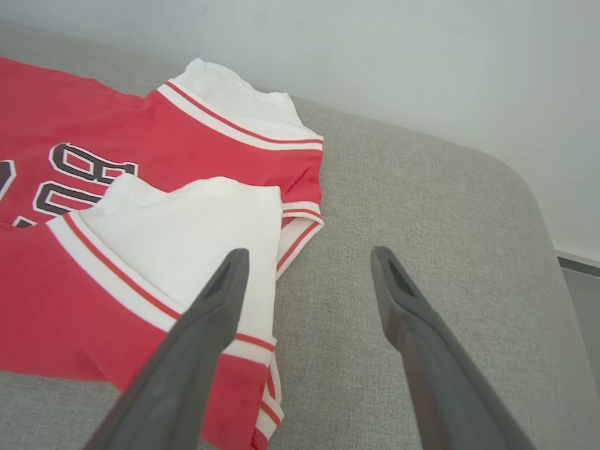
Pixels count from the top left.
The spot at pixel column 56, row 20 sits 48.3 centimetres from the camera.
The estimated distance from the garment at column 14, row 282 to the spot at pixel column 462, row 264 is 31.9 centimetres.
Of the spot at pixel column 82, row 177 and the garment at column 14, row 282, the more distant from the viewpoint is the spot at pixel column 82, row 177.
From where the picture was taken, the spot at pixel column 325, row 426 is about 17.3 centimetres away.
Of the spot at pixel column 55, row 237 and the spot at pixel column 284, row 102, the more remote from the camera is the spot at pixel column 284, row 102.
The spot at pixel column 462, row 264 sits 26.0 centimetres from the camera.
